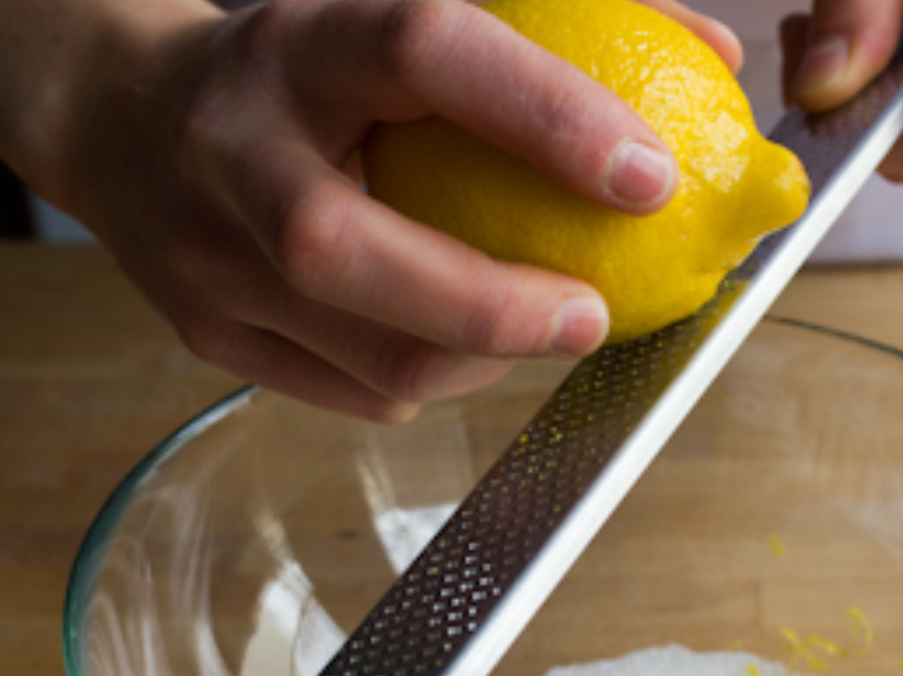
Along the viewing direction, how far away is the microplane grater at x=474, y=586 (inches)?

15.8in

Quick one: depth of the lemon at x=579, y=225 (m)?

0.412m

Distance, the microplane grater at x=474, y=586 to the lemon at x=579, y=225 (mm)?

75mm

